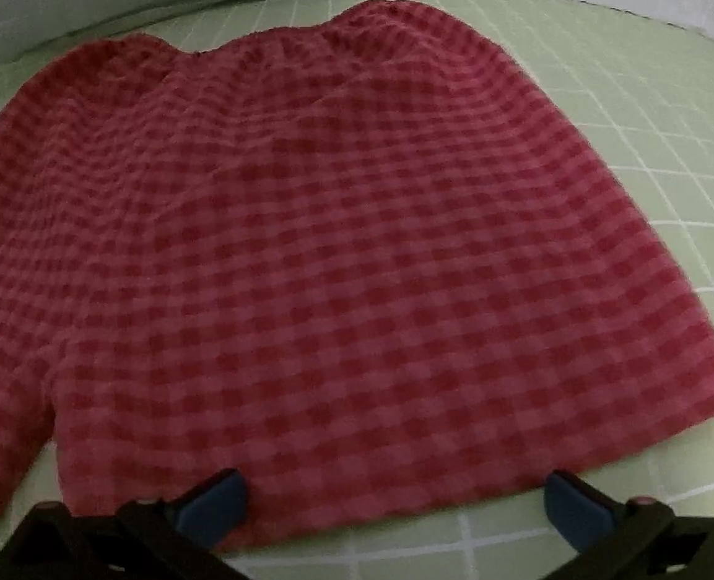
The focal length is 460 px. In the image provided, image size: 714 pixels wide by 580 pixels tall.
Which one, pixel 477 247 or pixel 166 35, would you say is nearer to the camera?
pixel 477 247

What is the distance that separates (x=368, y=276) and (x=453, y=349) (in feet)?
0.157

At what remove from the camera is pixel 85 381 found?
6.22 inches

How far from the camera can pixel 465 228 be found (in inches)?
8.08

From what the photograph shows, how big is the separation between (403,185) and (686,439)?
17.3 centimetres

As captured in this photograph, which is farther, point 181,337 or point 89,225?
point 89,225

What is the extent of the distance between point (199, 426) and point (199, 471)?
0.056 feet

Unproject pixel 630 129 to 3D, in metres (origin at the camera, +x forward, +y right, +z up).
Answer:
(0.268, 0.184, 0.119)

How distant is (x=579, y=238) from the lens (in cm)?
19.8

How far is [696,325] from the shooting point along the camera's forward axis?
0.154 m

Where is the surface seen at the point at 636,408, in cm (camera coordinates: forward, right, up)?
(14.5, 10.3, -4.1)

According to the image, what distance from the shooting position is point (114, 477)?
136mm

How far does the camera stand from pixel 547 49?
347 millimetres

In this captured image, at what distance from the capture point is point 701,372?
14.4 centimetres

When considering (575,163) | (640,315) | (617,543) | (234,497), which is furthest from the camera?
(575,163)

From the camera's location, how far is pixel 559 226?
203 millimetres

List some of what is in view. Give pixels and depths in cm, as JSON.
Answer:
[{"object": "green gridded sheet", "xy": [700, 191], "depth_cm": 22.9}]

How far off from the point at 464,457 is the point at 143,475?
0.112 metres
